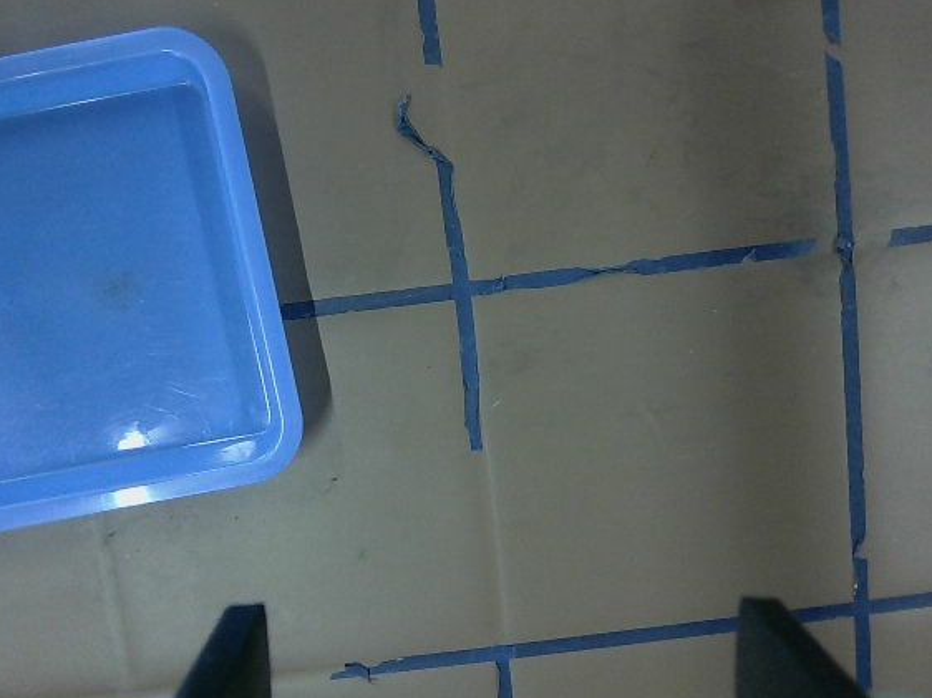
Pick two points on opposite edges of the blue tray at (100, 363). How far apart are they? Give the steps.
True size ≈ 26.2 cm
Edge pixels: (24, 55), (109, 508)
Size in pixels = sqrt((109 - 24)^2 + (508 - 55)^2) = 461 px
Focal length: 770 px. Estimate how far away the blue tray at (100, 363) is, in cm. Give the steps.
Depth = focal length * true size / size in pixels = 770 * 26.2 / 461 = 43.8 cm
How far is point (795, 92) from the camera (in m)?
0.457
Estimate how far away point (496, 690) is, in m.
0.506
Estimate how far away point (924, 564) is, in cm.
49.8
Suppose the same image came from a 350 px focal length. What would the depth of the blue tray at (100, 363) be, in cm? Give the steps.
Depth = focal length * true size / size in pixels = 350 * 26.2 / 461 = 19.9 cm
